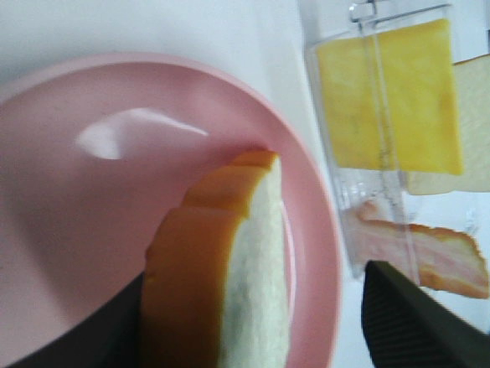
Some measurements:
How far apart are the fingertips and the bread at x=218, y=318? Around 36 millimetres to the bread at x=218, y=318.
